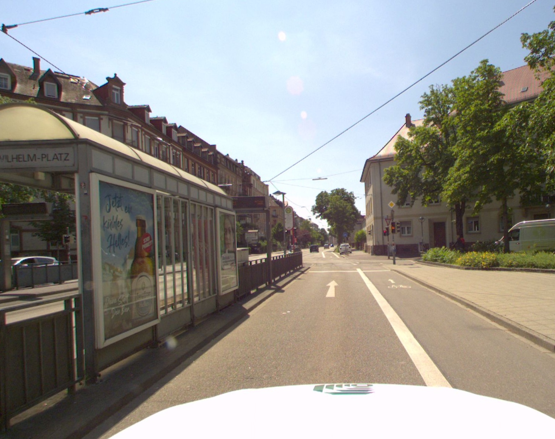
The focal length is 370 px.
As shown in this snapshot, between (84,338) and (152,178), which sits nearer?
(84,338)

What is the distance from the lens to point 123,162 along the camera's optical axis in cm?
500

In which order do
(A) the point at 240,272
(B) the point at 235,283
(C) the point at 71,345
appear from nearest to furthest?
(C) the point at 71,345
(B) the point at 235,283
(A) the point at 240,272

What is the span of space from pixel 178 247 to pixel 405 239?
34.1 m

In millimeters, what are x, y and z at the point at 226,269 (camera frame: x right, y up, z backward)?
(-1075, -1133, -8481)

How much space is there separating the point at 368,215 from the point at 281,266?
3164 cm

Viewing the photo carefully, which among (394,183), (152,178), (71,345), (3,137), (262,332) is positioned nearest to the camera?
(71,345)

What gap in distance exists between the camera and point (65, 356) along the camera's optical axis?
12.5 ft

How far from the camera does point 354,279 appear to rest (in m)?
15.7

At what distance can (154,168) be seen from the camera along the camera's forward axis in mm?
6177

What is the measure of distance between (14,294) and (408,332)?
577 inches

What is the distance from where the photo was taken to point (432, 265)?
2022 centimetres

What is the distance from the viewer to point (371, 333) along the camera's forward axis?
591 centimetres

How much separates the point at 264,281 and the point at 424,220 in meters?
28.0

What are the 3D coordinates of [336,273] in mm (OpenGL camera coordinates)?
(3210, -2828, -18972)

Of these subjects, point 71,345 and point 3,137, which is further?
point 3,137

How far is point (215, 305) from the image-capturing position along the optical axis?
787 cm

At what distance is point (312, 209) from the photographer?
3071 inches

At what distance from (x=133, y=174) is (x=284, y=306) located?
5189 millimetres

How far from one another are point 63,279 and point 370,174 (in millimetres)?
30805

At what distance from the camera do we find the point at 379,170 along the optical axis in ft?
127

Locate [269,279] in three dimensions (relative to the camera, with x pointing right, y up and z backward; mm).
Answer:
(-182, -2170, -13488)

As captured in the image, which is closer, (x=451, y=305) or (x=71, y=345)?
(x=71, y=345)
